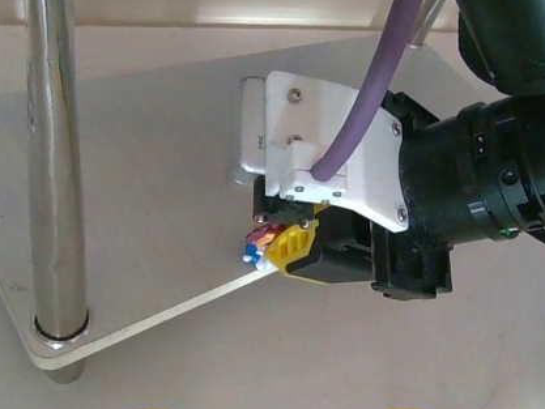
> How much farther off is the point at column 250, row 380 than the point at column 279, row 161? Answer in mm. Answer in a sentence.
The point at column 250, row 380 sits deeper in the scene than the point at column 279, row 161, by 159 millimeters.
> I want to know how far the point at column 94, row 161 is from the point at column 127, row 340. Answer in mm. Answer in a sentence.
The 3D distance between the point at column 94, row 161 and the point at column 127, row 340 comes to 123 millimeters.
> From where this photo was taken, how far away is the point at column 260, row 177? Answer in mm. Answer in a sentence.
The z-distance from the camera to the point at column 260, row 177 is 198 millimeters.
> Find the distance between the point at column 94, row 161 and the camera. Answer in mm. Answer in a sentence.
The point at column 94, row 161 is at a depth of 347 millimeters.
> Estimate how far from the lens the point at column 127, row 340 is. Answer in mm. Answer in a sentence.
Measured from the camera, the point at column 127, row 340 is 340 millimeters away.
